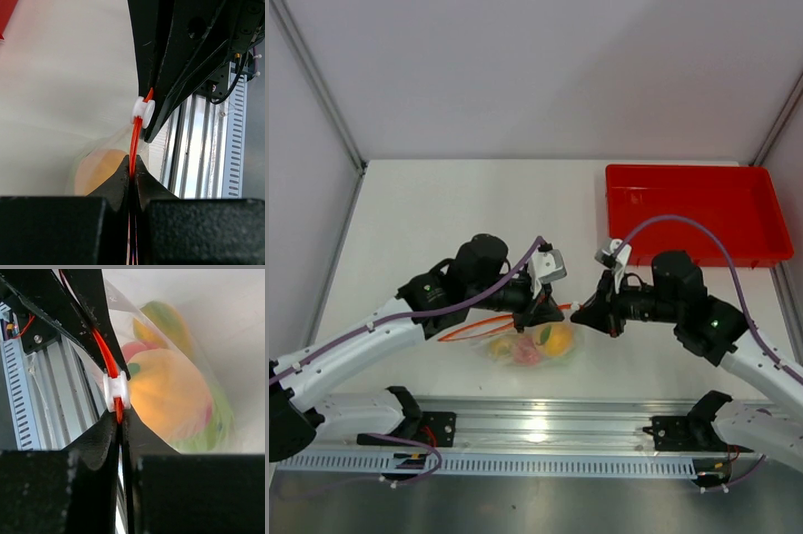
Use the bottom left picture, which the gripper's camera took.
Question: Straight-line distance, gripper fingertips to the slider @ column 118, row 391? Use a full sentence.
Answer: The slider @ column 118, row 391 sits 1.7 centimetres from the gripper's fingertips.

